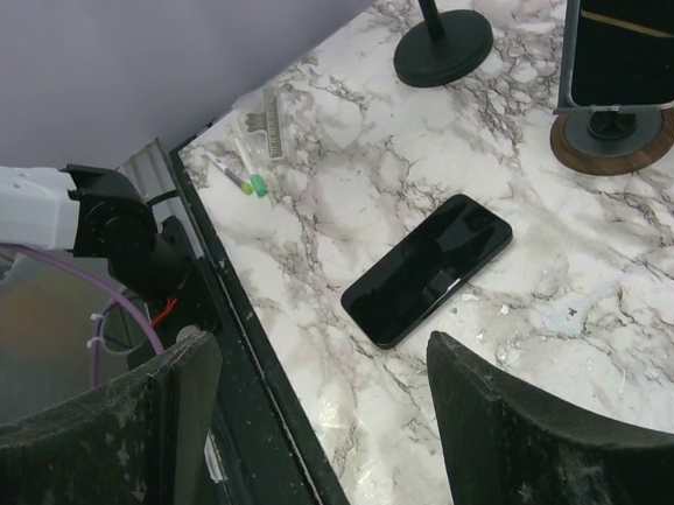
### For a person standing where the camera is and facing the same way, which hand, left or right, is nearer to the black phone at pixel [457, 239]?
right

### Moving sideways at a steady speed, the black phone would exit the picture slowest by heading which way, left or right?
left

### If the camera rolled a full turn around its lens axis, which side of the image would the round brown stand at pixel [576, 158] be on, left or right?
right

